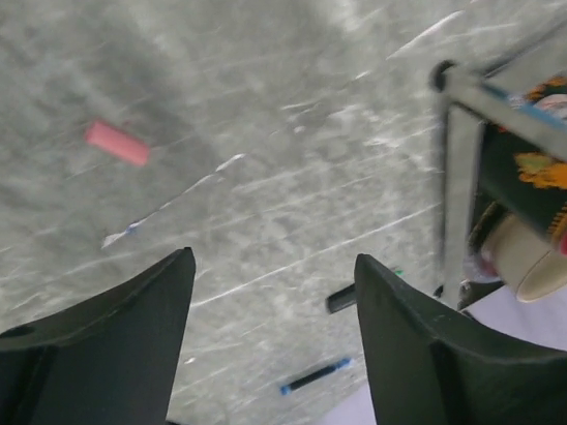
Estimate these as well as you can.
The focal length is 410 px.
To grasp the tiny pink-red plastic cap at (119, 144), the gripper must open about 0.014m.
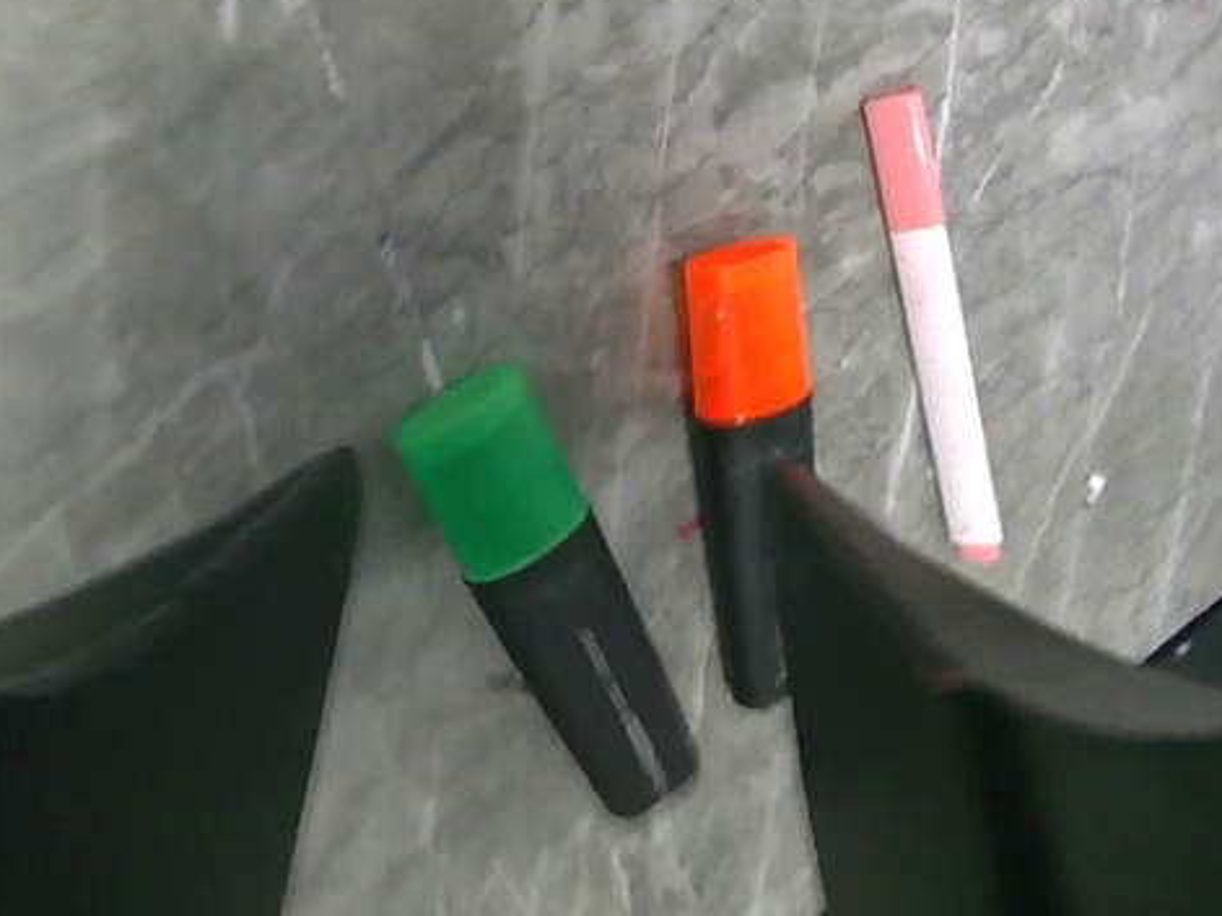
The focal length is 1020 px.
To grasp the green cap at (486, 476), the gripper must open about 0.025m.
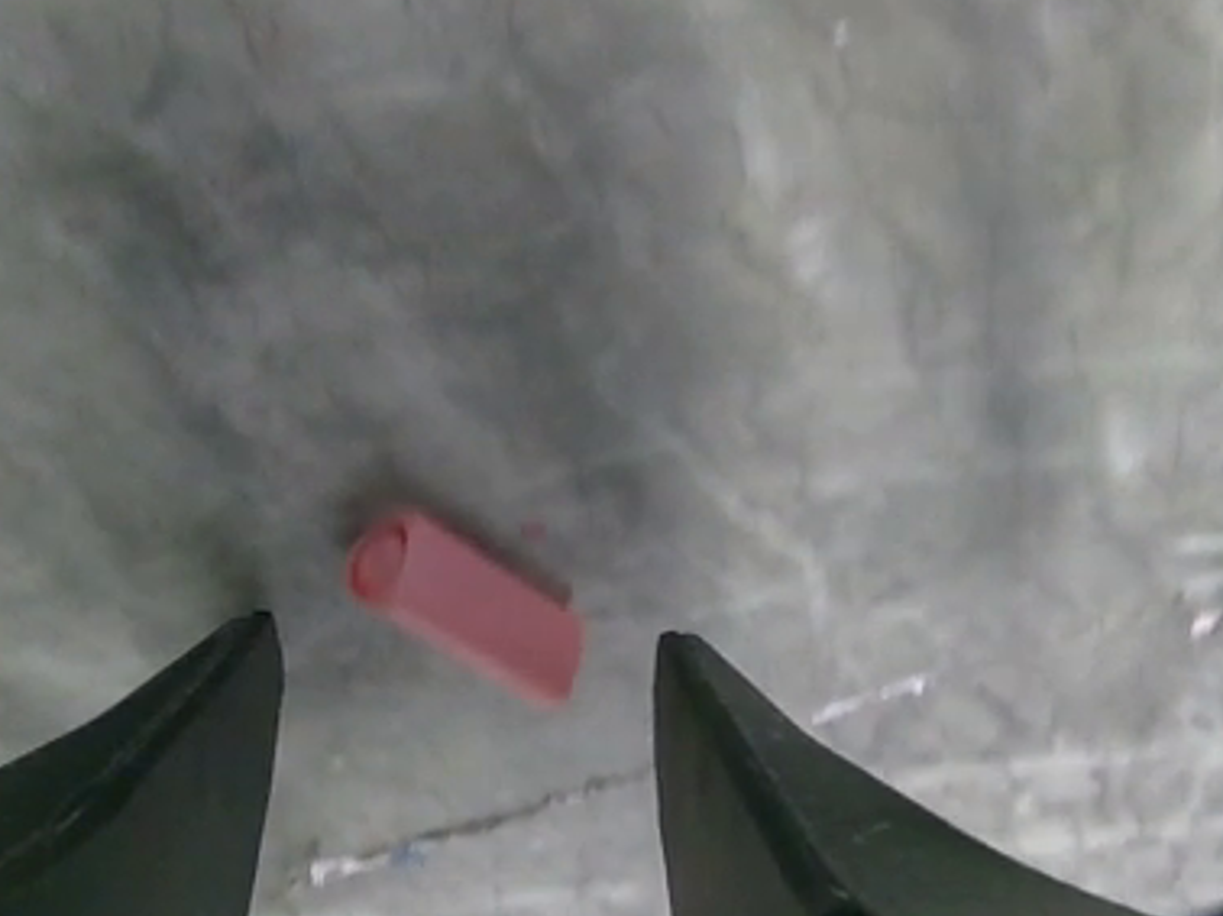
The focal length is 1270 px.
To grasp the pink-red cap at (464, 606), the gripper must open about 0.012m.
